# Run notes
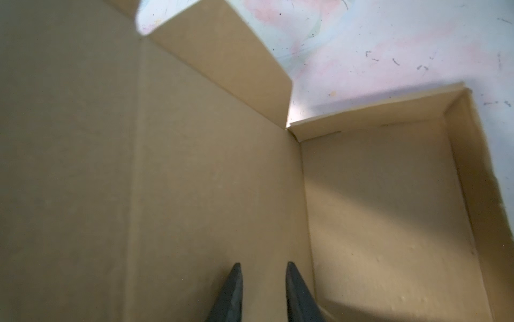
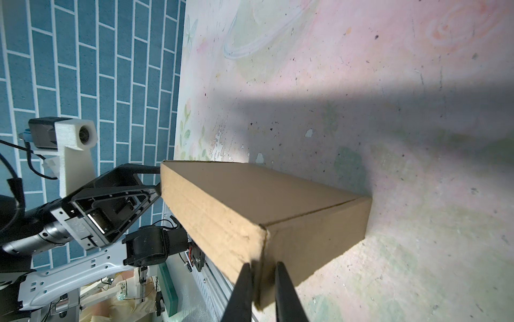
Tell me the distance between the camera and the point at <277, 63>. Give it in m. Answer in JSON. {"answer_m": 0.271}
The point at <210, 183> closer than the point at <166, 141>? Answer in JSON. {"answer": true}
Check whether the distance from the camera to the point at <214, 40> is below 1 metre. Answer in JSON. {"answer": true}
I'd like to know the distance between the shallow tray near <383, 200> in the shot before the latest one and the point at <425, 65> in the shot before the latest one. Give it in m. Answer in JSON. {"answer_m": 0.140}
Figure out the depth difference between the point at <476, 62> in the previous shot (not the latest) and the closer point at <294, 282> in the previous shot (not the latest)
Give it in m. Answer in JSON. {"answer_m": 0.094}
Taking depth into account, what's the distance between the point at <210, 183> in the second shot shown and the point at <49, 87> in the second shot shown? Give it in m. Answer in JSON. {"answer_m": 0.660}
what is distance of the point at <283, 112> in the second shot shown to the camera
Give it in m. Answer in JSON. {"answer_m": 0.264}
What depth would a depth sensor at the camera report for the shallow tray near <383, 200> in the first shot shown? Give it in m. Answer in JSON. {"answer_m": 0.172}
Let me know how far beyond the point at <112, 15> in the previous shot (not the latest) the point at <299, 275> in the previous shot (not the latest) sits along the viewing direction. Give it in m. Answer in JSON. {"answer_m": 0.022}
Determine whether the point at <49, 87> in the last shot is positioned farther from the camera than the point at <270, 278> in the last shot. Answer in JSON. {"answer": true}
